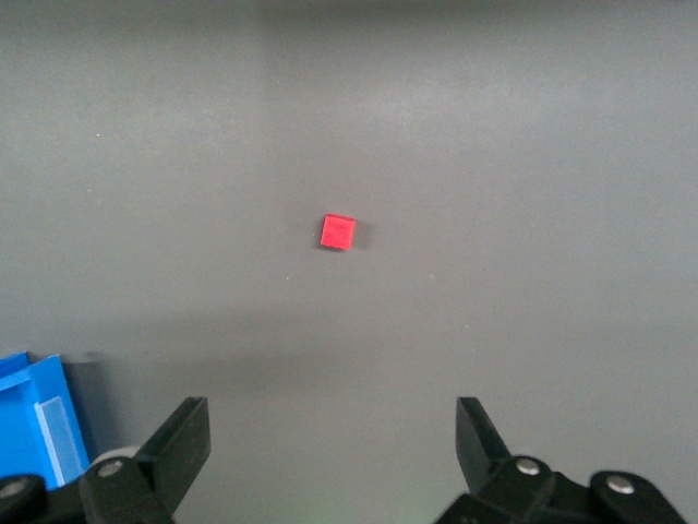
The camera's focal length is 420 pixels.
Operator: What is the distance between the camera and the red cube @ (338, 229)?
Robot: Estimated at 529 millimeters.
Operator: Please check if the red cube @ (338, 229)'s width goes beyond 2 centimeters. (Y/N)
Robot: Y
